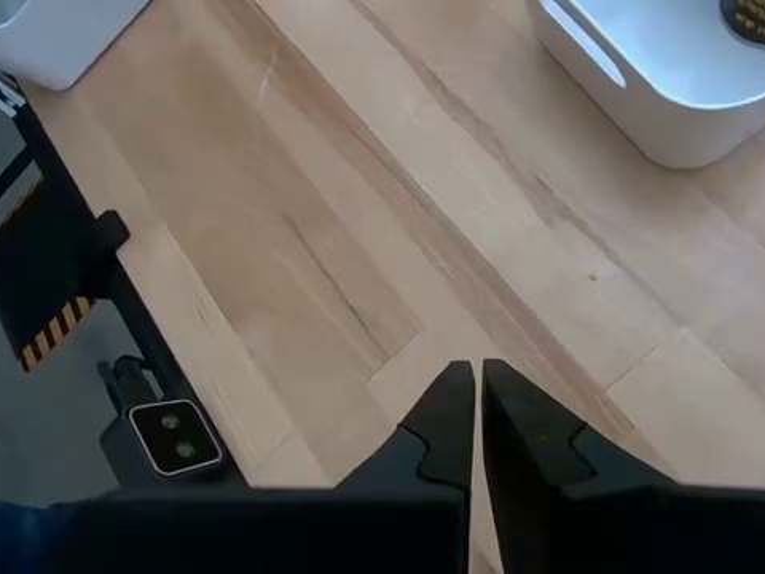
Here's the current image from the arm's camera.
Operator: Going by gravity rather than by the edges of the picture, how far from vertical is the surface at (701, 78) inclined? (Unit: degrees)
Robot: 88°.
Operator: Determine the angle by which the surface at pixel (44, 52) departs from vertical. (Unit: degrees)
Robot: 1°.
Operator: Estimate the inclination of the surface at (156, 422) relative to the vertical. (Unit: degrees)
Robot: 9°.
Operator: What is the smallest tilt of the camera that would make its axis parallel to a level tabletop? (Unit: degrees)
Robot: 65°.
